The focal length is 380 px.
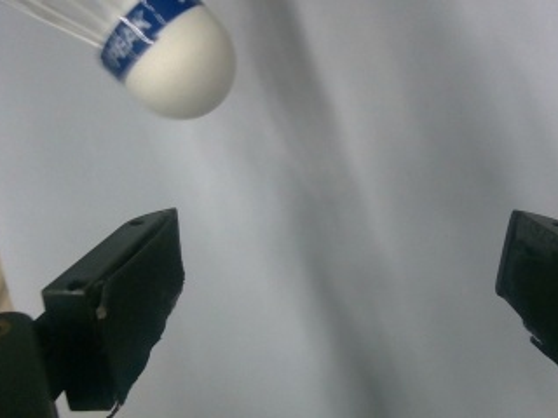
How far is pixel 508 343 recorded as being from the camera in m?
0.16

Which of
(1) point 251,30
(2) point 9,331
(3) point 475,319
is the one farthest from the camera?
(1) point 251,30

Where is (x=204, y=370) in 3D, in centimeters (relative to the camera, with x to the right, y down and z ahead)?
(-3.3, 7.3, 17.3)

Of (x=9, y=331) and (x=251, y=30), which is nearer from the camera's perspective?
(x=9, y=331)

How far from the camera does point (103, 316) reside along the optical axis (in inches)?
2.64

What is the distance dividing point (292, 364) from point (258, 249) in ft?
0.17

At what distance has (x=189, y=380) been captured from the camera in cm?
17.4

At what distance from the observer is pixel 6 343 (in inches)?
2.49

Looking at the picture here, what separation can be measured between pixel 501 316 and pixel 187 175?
6.13 inches

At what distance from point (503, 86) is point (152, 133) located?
0.545 feet

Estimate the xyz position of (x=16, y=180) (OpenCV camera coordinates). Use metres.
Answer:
(-0.127, -0.014, 0.191)

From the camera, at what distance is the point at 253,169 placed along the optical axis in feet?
0.58

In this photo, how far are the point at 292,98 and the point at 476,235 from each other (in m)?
0.11

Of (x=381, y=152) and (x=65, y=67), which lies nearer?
(x=381, y=152)

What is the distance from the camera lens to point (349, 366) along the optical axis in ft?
0.55

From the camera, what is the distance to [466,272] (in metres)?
0.16

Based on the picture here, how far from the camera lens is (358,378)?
0.542ft
